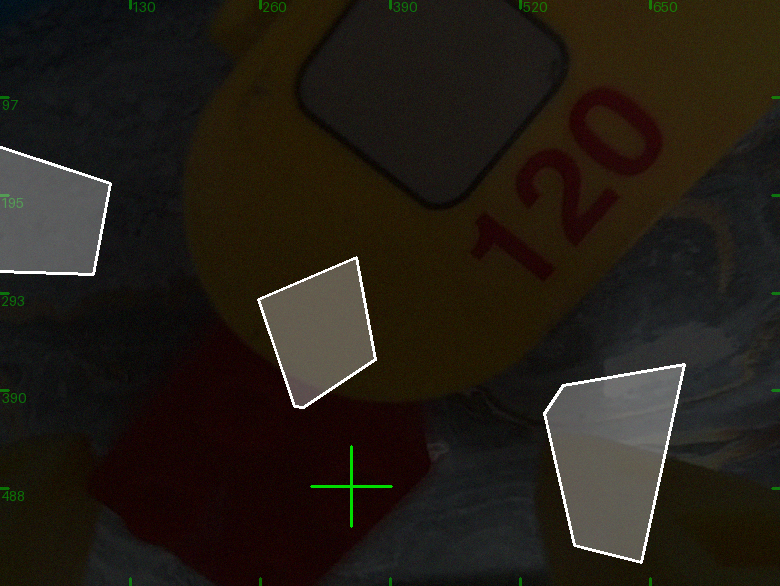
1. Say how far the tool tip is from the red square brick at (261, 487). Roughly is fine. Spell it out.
one centimetre
